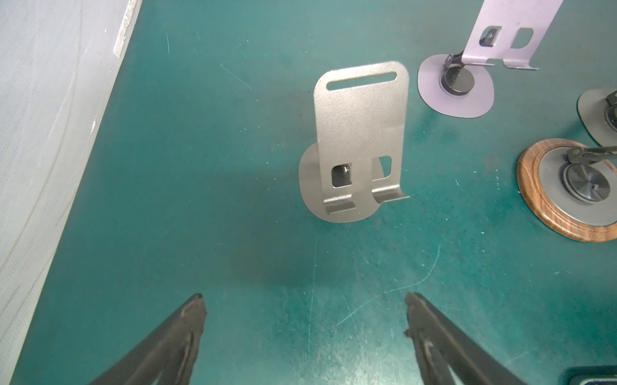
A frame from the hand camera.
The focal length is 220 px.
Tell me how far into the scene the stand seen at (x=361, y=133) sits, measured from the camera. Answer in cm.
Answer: 13.8 cm or so.
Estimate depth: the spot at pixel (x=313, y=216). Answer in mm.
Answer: About 200 mm from the camera.
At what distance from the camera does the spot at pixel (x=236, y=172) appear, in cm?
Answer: 21.5 cm or so.
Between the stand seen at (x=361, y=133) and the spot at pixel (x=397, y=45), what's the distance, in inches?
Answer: I'd say 7.9 in.
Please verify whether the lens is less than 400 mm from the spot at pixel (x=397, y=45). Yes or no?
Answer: yes
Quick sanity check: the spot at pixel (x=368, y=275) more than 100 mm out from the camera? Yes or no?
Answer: yes
